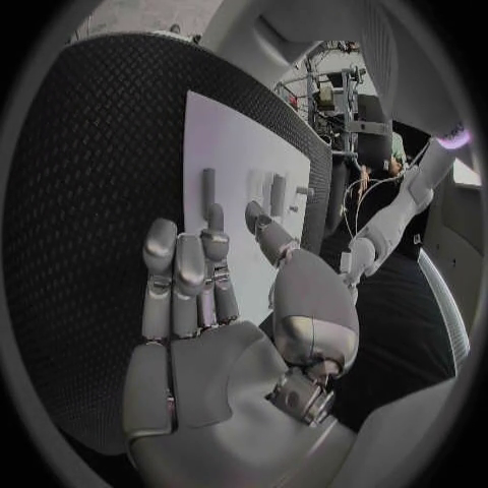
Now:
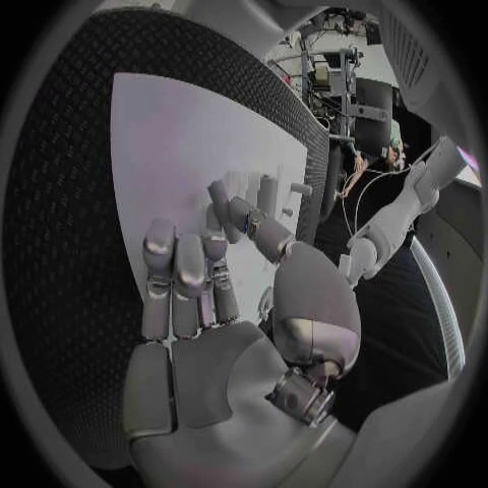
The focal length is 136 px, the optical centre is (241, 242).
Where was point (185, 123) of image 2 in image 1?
[224, 133]
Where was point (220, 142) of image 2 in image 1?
[245, 149]
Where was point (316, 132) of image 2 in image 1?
[319, 147]
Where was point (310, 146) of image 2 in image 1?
[314, 160]
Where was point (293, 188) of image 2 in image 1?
[298, 191]
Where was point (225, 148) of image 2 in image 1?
[248, 154]
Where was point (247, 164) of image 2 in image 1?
[263, 167]
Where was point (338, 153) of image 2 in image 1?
[342, 168]
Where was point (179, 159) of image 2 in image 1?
[220, 155]
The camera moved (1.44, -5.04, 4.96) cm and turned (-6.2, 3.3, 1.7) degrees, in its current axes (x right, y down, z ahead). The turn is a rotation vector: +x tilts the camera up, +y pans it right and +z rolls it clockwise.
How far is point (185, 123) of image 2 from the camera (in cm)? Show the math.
Match in image 1: (224, 133)
Lens distortion: too large to triangulate
Depth by eye ≈ 9.7 cm
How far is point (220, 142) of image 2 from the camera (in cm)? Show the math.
Match in image 1: (245, 149)
Lens distortion: too large to triangulate
Depth by eye ≈ 12.7 cm
